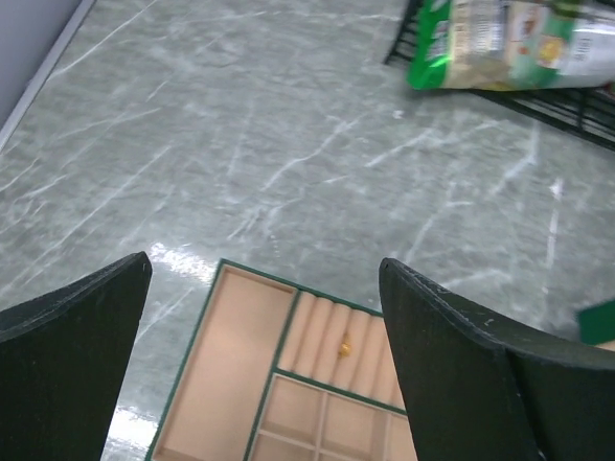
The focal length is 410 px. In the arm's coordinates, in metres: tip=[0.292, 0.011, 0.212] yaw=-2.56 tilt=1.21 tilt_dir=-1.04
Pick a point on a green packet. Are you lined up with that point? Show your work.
Green packet: pixel (502, 29)
Where the gripper would land if lowered straight down: (237, 312)
Gap right in the picture ≈ 0.207 m
Gap up in the picture ≈ 0.229 m
Picture right, in the arm's axes = (cos(yaw), sin(yaw)) = (cos(-2.56), sin(-2.56)) = (-0.836, -0.549)
Picture up, in the arm's axes = (-sin(yaw), cos(yaw)) = (0.549, -0.836)
Move = gap right * picture right + gap up * picture up = 0.207 * (-0.836, -0.549) + 0.229 * (0.549, -0.836) = (-0.047, -0.305) m
New position = tip + move = (0.292, 0.011) + (-0.047, -0.305) = (0.245, -0.294) m
Distance to move = sqrt((-0.047)^2 + (-0.305)^2) = 0.309 m
Lined up (within 0.02 m)? 0.309 >= 0.02, so no
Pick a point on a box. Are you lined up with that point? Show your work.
Box: pixel (286, 379)
Where the gripper would land if lowered straight down: (237, 312)
Gap right in the picture ≈ 0.040 m
Gap up in the picture ≈ -0.052 m
Picture right, in the arm's axes = (cos(yaw), sin(yaw)) = (cos(-2.56), sin(-2.56)) = (-0.836, -0.549)
Picture up, in the arm's axes = (-sin(yaw), cos(yaw)) = (0.549, -0.836)
Move = gap right * picture right + gap up * picture up = 0.040 * (-0.836, -0.549) + (-0.052) * (0.549, -0.836) = (-0.062, 0.022) m
New position = tip + move = (0.292, 0.011) + (-0.062, 0.022) = (0.230, 0.033) m
Distance to move = sqrt((-0.062)^2 + 0.022^2) = 0.066 m
Lined up (within 0.02 m)? 0.066 >= 0.02, so no
